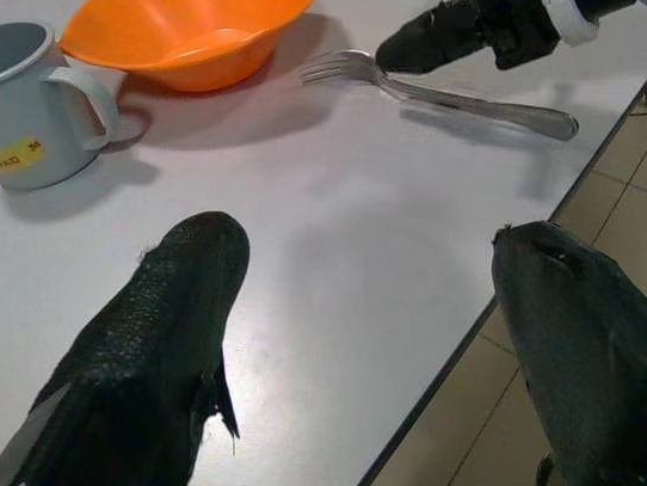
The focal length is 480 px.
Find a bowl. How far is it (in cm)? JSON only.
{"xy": [198, 7], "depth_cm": 40.0}
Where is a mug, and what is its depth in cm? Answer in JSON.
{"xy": [13, 104], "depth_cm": 25.8}
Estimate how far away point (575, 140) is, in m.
0.282
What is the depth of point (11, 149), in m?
0.274
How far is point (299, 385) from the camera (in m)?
0.204
